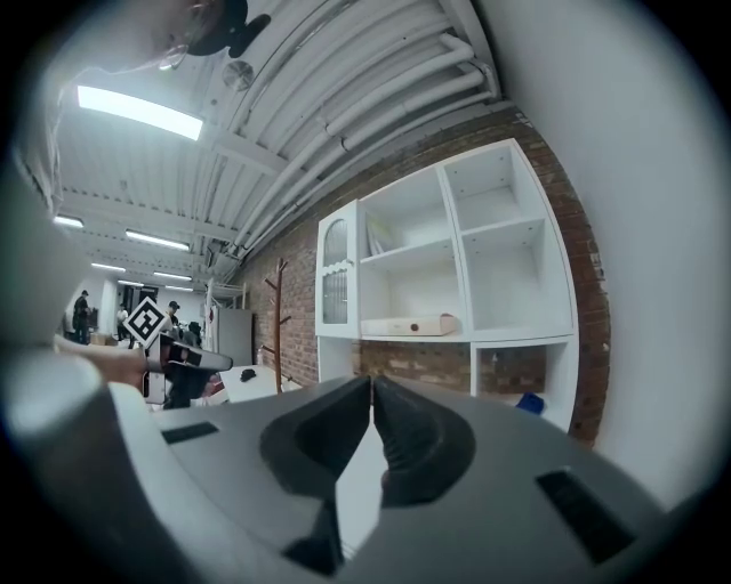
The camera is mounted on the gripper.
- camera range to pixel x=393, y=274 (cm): 89.2
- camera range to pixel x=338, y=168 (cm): 124.4
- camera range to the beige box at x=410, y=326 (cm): 54.8
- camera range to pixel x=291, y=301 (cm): 167.6
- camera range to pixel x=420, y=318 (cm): 52.7
